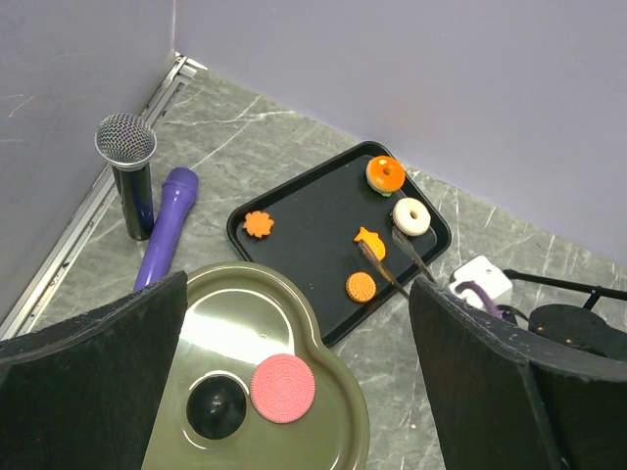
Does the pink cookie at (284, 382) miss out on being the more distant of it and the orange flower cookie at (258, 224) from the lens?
yes

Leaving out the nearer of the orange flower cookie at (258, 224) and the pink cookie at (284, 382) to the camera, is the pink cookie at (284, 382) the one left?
no

